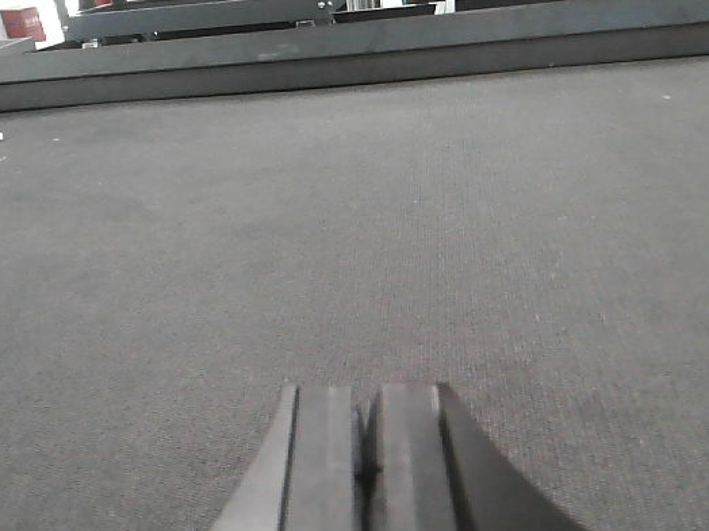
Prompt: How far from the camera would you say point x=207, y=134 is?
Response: Somewhere near 77.1 centimetres.

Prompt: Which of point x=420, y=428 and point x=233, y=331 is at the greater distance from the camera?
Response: Point x=233, y=331, by depth.

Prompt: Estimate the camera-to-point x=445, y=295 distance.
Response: About 40.1 centimetres.

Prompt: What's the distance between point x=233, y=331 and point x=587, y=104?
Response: They're about 49.2 centimetres apart.

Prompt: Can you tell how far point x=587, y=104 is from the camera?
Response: Looks like 70.5 centimetres.

